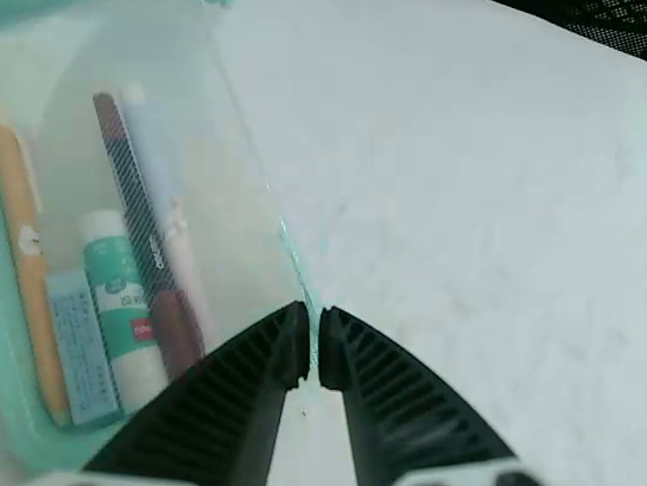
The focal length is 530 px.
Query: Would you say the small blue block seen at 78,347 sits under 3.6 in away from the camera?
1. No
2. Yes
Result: 1
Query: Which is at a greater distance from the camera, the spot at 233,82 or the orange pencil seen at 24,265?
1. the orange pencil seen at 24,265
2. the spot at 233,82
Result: 2
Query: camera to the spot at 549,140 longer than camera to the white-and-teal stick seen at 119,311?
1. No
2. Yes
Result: 2
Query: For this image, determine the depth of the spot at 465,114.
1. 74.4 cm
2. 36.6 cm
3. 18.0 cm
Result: 2
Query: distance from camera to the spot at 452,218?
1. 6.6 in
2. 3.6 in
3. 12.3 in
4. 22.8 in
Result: 3
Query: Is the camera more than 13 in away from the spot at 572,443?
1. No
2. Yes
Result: 1
